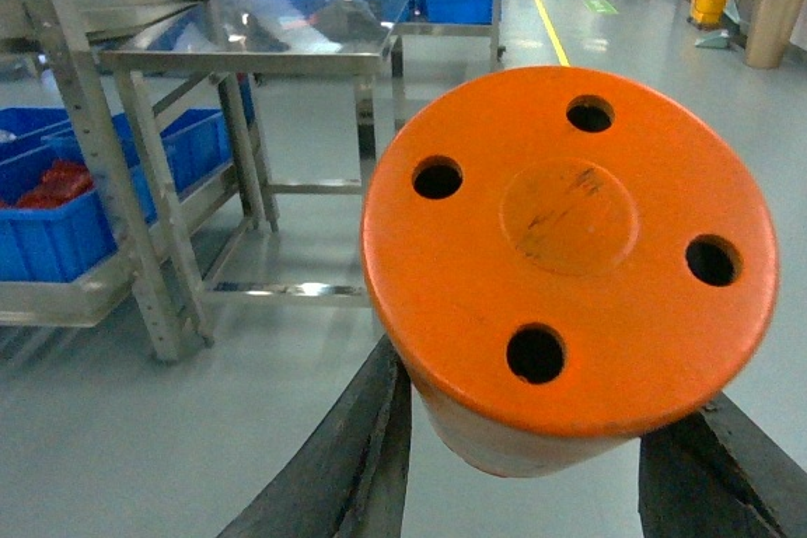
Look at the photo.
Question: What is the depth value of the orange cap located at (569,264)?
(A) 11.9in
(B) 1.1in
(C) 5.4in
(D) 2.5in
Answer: D

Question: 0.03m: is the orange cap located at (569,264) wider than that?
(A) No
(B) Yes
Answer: B

